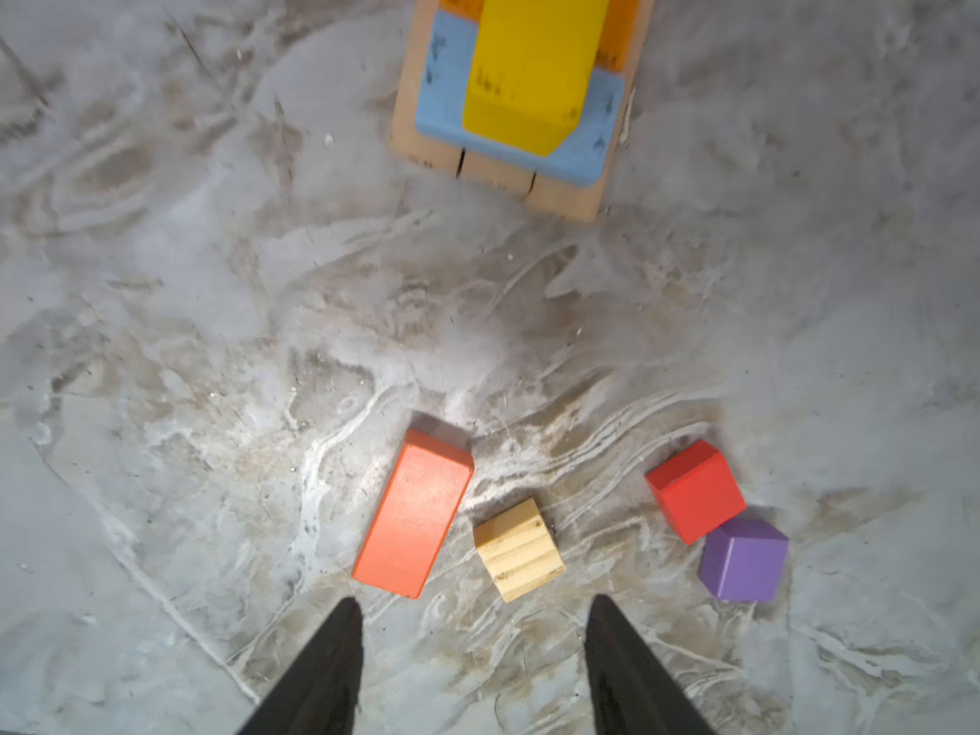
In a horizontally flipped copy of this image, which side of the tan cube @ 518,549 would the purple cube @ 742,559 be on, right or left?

left

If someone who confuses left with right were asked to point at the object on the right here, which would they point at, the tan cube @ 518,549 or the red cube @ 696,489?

the tan cube

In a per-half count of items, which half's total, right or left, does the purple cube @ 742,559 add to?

right

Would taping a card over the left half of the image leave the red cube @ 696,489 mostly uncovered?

yes

